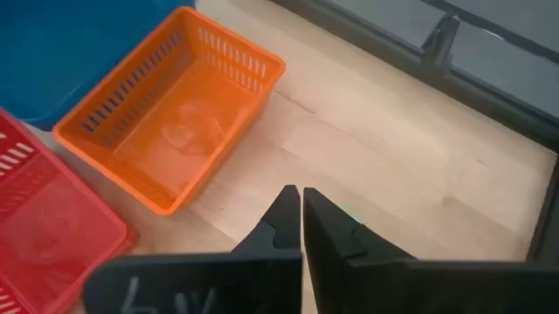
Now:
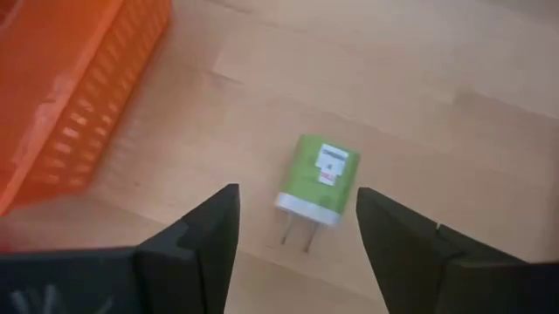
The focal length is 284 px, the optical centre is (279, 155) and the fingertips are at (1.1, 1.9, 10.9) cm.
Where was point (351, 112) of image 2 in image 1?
[370, 193]
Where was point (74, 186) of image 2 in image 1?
[189, 202]
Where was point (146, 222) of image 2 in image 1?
[225, 236]
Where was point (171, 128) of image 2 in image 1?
[248, 177]
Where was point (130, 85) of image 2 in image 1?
[232, 147]
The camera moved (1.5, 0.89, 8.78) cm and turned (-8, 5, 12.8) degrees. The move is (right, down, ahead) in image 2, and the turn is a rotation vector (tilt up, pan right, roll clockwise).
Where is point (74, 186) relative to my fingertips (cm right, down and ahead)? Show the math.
Same point in image 1: (189, 202)
Lens distortion: small
With the camera's turn undone = (189, 202) rotated by (8, -5, -12.8) degrees = (172, 185)
Parallax in x = 172 - 74 = 98 px
Pixels from centre = 172 - 279 = -107 px
Depth = (focal length × move right - pixels from centre × move ahead) / parallax = (284 × 1.5 - (-107) × 8.78) / 98 = (426 - (-939.46)) / 98 = 1365.46 / 98 = 13.9 cm
Right of the camera ≈ -10.2 cm
Down from the camera ≈ 1.5 cm
From the fingertips = (right, down, depth) - fingertips = (-10.2, 1.5, 13.9) - (1.1, 1.9, 10.9) = (-11.3, -0.4, 3.0) cm
Between the fingers? no
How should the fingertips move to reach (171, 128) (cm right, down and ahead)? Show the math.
Same point in image 1: (248, 177)
Lens distortion: small
With the camera's turn undone = (248, 177) rotated by (8, -5, -12.8) degrees = (224, 147)
Parallax in x = 224 - 171 = 53 px
Pixels from centre = 224 - 279 = -55 px
Depth = (focal length × move right - pixels from centre × move ahead) / parallax = (284 × 1.5 - (-55) × 8.78) / 53 = (426 - (-482.9)) / 53 = 908.9 / 53 = 17.1 cm
Right of the camera = (x - centre x) × depth / focal length = (171 - 279) × 17.1 / 284 = -6.5 cm
Down from the camera = (y - centre y) × depth / focal length = (128 - 155) × 17.1 / 284 = -1.6 cm
From the fingertips = (right, down, depth) - fingertips = (-6.5, -1.6, 17.1) - (1.1, 1.9, 10.9) = (-7.6, -3.5, 6.2) cm
Between the fingers? no
